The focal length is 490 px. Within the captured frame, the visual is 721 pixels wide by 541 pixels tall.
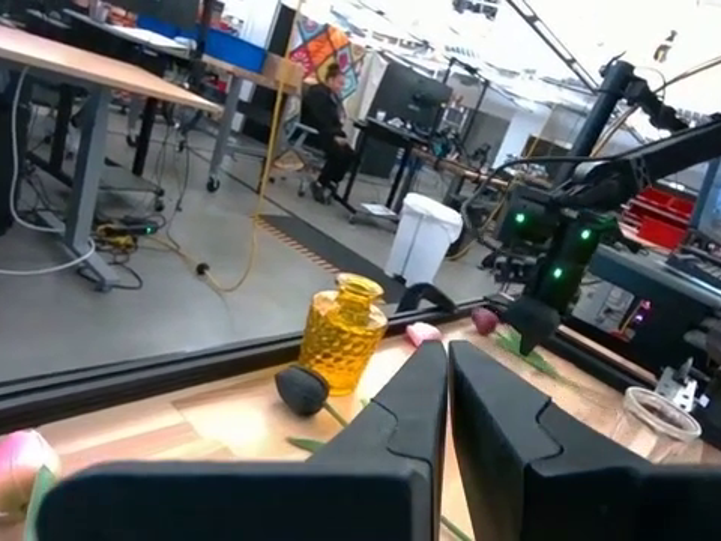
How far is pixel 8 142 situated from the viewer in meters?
2.11

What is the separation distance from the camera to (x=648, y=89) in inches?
41.04

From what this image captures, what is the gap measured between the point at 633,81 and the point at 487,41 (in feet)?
14.88

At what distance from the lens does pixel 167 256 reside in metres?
2.68

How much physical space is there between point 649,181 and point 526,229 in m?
0.15

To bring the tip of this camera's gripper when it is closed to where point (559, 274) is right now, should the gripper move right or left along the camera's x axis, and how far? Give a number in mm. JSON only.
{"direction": "right", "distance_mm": 229}

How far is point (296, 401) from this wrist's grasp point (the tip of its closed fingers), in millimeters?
302

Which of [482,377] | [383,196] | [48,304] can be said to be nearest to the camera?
[482,377]

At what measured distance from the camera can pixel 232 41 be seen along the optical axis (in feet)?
11.95

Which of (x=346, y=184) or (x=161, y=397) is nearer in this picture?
(x=161, y=397)

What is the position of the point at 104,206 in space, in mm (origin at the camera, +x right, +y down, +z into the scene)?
(-1489, -373, 2978)

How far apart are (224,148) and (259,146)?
55.5cm

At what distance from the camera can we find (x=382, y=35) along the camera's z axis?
542.0 cm

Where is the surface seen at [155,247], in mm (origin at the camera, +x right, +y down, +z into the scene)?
(-1111, -126, 2757)

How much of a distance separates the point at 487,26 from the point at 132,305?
15.013 ft

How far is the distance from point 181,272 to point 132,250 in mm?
293

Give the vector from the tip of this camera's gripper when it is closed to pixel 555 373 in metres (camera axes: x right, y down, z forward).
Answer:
(0.253, 0.124, 0.550)

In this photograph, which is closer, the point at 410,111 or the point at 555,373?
the point at 555,373

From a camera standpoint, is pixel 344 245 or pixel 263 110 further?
pixel 263 110

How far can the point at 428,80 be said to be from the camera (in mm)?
4499

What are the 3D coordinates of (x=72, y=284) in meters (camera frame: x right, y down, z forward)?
(-1.191, 0.060, 2.125)

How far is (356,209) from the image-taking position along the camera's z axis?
4.89m

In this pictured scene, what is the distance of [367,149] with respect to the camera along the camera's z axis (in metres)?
5.19

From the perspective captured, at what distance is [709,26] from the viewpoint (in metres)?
3.83

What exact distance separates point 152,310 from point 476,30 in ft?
14.81

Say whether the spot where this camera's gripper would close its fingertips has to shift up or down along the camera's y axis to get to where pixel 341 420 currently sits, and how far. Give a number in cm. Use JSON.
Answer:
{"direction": "down", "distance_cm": 10.1}

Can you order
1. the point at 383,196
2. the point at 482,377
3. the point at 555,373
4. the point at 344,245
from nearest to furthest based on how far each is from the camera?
the point at 482,377, the point at 555,373, the point at 344,245, the point at 383,196
